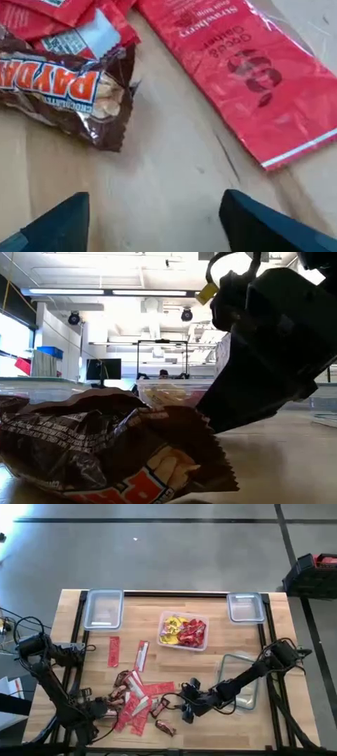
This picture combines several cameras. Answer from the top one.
Question: gripper pushed 2 cm where it points... still short of the long red packet near 252,71? Yes or no?
Answer: Yes

Question: Seen from my wrist camera, is the long red packet near 252,71 above or below my line, and how far?
Answer: Up 4.1 cm

Question: The long red packet near 252,71 is on the left or the right of the end effector?
Answer: Right

